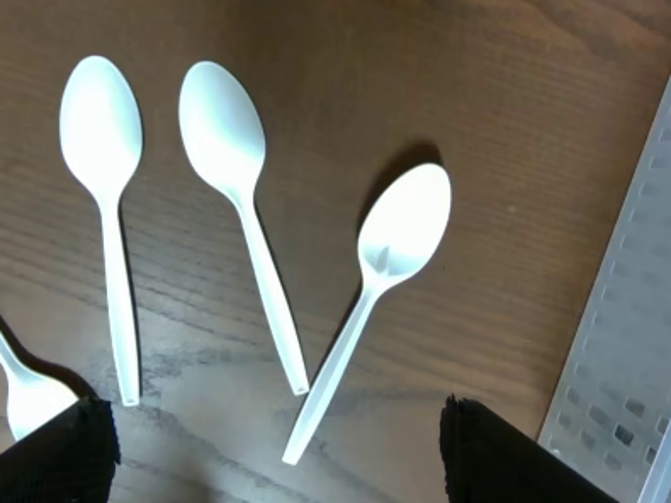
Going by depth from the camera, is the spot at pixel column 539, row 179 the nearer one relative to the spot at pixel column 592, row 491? no
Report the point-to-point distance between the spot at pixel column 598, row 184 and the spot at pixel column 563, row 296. The distance of the spot at pixel column 598, row 184 from the spot at pixel column 563, row 296 is about 60 mm.
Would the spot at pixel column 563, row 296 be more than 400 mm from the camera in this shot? no
